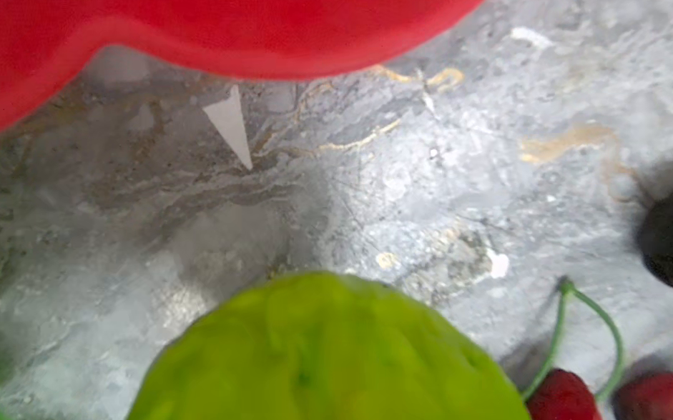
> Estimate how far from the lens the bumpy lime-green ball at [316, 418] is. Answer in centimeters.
Around 6.3 centimeters
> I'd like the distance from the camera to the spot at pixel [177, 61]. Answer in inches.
Around 2.6 inches
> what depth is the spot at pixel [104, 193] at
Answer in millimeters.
Around 119 millimeters
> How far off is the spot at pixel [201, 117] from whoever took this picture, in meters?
Around 0.118 meters
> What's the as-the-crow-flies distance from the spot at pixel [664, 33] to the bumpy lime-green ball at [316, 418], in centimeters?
Around 14.4 centimeters
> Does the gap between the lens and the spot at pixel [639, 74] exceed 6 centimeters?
Yes
